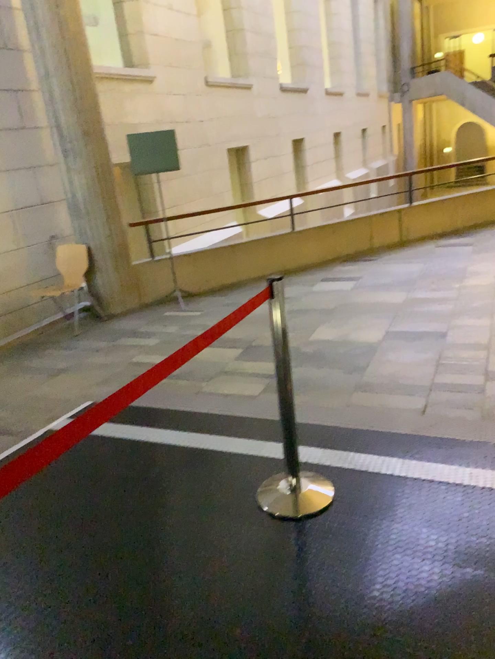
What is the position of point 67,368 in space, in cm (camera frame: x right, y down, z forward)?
(-148, 38, 453)

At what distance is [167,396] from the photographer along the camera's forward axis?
3.67 meters

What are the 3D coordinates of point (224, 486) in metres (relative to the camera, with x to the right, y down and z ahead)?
(-0.10, 0.78, 2.61)

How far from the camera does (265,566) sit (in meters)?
2.05

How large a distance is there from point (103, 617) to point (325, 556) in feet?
2.68

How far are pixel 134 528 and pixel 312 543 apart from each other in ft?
2.52

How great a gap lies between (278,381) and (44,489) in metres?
1.36

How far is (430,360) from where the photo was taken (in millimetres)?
3816

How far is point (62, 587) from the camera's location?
2.04 metres

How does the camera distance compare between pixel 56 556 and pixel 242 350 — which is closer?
pixel 56 556

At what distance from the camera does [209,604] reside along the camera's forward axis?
6.18 feet

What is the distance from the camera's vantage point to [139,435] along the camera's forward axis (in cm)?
323

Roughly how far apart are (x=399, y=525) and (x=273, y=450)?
0.89 meters

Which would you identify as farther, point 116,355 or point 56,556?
point 116,355

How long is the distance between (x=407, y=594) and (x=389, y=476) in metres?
0.75

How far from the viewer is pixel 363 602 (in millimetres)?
1824

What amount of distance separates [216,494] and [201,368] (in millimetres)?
1752

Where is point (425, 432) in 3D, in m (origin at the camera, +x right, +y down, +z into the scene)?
(0.95, 0.58, 2.91)

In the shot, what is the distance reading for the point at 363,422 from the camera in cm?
311

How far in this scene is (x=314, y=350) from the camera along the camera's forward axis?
425 cm
